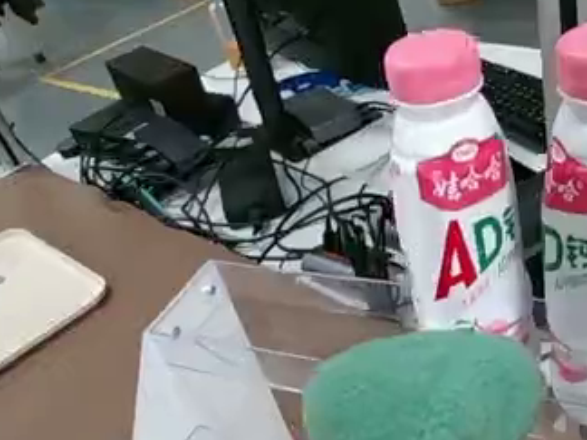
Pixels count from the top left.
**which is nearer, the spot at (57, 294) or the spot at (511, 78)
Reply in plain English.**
When the spot at (57, 294) and the spot at (511, 78) are compared by distance to the camera, the closer is the spot at (57, 294).

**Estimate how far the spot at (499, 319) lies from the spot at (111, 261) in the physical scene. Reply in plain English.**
The spot at (111, 261) and the spot at (499, 319) are 74.1 centimeters apart.

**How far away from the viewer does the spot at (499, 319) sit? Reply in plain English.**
In this image, the depth of the spot at (499, 319) is roughly 33.7 centimeters.

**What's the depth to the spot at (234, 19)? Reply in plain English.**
Along the camera's viewing axis, the spot at (234, 19) is 109.1 centimeters out.

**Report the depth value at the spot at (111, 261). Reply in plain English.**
From the lens, the spot at (111, 261) is about 99.4 centimeters away.

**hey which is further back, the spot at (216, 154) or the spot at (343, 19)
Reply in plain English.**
Of the spot at (216, 154) and the spot at (343, 19), the one with the larger depth is the spot at (216, 154).

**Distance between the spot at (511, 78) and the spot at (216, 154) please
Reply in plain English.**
Going straight from the spot at (511, 78) to the spot at (216, 154) covers 48.7 centimeters.

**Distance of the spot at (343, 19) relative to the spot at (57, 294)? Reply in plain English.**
In the real scene, the spot at (57, 294) and the spot at (343, 19) are separated by 52.3 centimeters, point to point.

